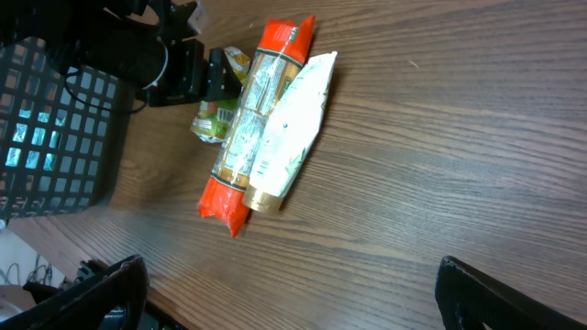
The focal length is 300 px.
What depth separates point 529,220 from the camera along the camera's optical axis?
27.0 centimetres

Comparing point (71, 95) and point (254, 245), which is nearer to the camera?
point (254, 245)

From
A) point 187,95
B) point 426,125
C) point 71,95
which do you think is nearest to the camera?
point 426,125

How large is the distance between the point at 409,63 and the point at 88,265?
63.6cm

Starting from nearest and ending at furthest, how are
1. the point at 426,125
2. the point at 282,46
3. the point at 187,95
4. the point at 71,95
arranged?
the point at 426,125 → the point at 187,95 → the point at 282,46 → the point at 71,95

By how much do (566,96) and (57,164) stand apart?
26.62 inches

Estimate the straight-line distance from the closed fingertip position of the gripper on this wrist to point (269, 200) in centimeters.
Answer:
26.4

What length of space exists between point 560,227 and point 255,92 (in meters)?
0.349

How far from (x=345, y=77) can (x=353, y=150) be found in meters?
0.098

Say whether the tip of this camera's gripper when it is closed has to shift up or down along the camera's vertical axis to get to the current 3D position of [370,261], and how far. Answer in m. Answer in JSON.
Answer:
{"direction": "down", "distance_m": 0.075}

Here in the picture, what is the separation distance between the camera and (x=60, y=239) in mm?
645

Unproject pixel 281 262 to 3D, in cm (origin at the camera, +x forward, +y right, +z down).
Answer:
(38.1, -1.2, 12.7)

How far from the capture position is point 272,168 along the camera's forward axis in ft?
1.176

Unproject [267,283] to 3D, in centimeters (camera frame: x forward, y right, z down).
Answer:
(38.6, -3.0, 15.6)

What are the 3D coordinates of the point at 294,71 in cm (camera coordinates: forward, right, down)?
(39.5, 0.5, -12.2)

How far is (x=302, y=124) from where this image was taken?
0.362 m

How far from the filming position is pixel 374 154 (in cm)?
34.9

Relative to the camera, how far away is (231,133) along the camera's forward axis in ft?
1.319

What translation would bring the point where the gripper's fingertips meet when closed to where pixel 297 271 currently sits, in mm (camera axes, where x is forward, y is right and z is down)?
(274, 9, 100)

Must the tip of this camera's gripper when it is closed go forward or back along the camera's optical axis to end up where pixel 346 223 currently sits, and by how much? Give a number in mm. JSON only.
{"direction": "forward", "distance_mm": 255}

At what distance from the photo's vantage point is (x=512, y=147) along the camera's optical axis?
0.939ft

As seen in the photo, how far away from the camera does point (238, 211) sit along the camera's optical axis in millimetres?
390

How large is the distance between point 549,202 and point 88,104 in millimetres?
654

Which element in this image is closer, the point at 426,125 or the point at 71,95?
the point at 426,125

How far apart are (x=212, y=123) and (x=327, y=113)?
16.5 centimetres

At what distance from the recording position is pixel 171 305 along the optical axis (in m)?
0.457
